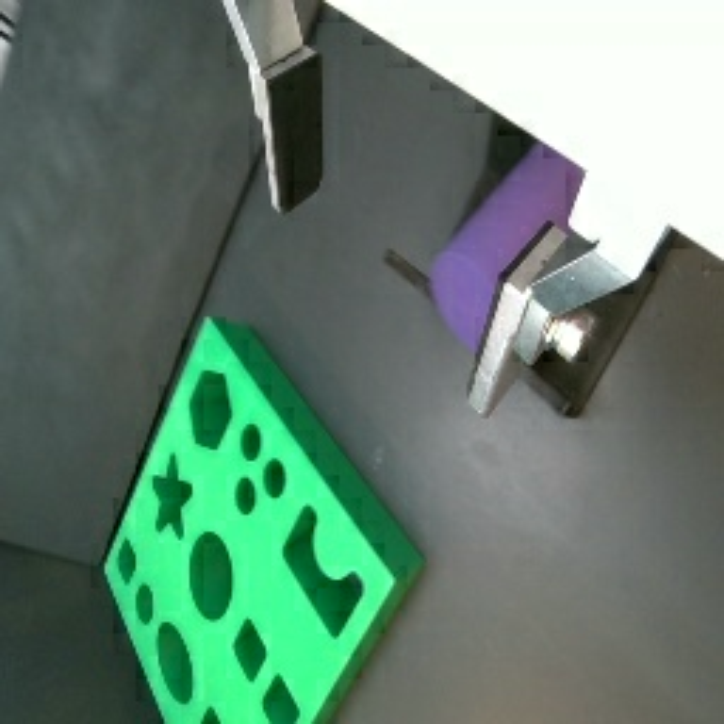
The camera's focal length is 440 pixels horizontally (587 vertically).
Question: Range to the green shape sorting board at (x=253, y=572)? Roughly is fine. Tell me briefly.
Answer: 34 centimetres from the camera.

